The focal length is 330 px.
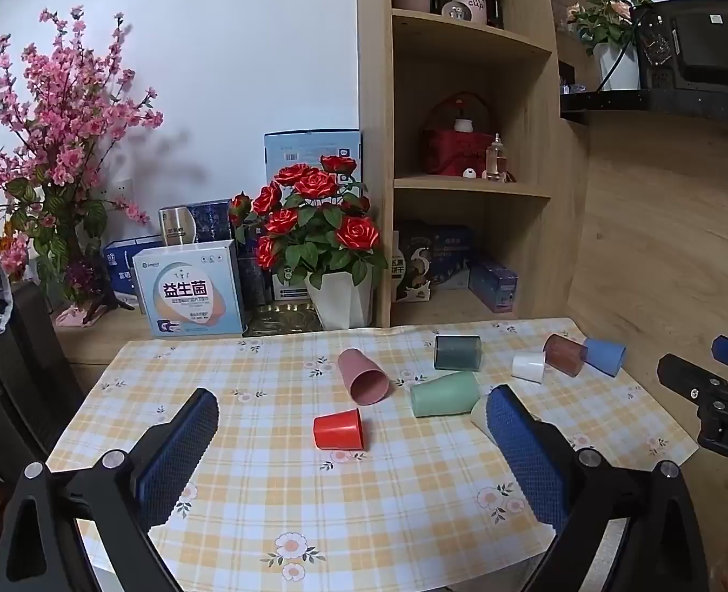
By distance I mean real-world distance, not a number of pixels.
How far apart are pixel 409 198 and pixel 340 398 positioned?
685mm

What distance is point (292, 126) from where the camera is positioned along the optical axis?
0.90 meters

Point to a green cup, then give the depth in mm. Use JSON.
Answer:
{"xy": [445, 394], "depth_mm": 513}

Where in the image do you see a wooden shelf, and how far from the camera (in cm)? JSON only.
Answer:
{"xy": [467, 186], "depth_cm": 67.1}

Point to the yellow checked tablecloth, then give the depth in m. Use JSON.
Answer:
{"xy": [266, 502], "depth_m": 0.371}

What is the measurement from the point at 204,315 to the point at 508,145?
0.98 m

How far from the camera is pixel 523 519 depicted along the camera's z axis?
333 millimetres

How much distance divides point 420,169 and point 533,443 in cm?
98.8

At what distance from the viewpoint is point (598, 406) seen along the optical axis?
0.51 meters

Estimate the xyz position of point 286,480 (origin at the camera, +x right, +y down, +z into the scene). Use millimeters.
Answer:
(-107, 261, 410)

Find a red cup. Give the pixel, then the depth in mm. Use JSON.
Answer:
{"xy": [339, 429], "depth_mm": 446}

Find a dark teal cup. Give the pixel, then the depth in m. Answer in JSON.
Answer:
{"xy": [456, 352], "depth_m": 0.636}

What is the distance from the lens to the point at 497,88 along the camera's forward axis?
0.83 m

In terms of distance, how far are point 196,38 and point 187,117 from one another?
0.913 ft

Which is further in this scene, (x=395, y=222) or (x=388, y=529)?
(x=395, y=222)

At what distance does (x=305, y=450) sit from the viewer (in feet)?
1.53

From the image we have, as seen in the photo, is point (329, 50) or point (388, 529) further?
point (329, 50)

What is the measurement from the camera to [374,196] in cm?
74.9

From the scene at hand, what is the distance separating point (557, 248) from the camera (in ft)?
2.53

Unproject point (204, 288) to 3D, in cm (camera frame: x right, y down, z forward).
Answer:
(-39.9, -1.9, 76.8)

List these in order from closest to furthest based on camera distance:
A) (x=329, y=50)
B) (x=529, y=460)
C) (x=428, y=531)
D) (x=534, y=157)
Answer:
(x=529, y=460)
(x=428, y=531)
(x=534, y=157)
(x=329, y=50)

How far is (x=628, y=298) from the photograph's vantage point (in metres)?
0.60

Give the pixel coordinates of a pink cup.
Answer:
(364,375)
